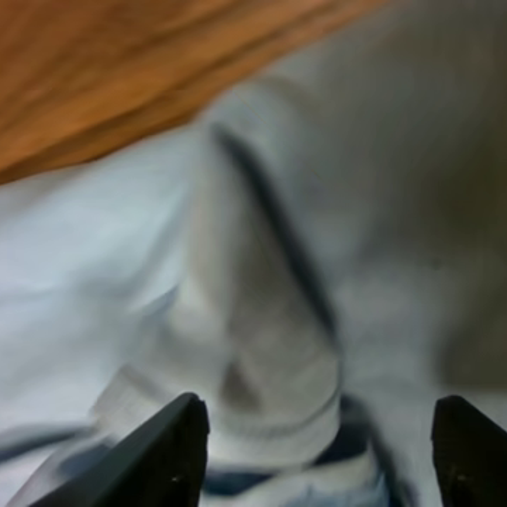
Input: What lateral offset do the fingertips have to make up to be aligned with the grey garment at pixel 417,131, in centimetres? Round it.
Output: Just about 2 cm right.
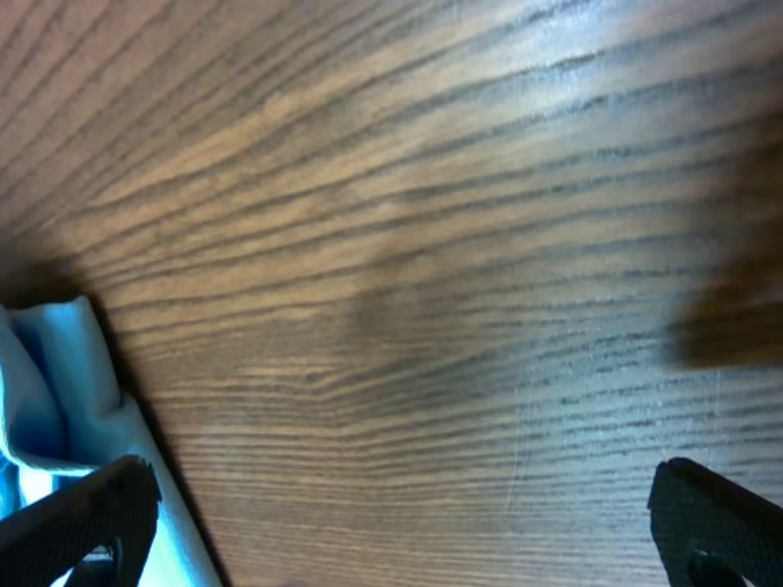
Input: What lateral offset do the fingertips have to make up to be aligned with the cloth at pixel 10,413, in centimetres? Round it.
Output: Just about 13 cm left.
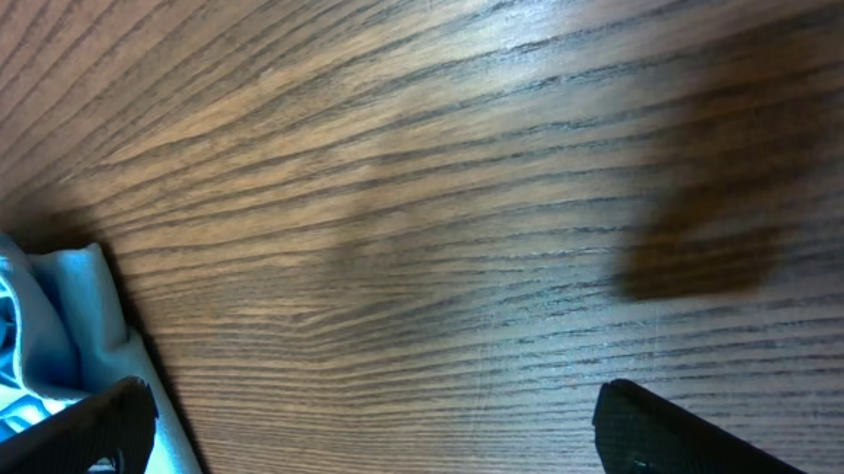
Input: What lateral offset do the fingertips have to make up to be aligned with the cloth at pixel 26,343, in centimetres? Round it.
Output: Just about 13 cm left.
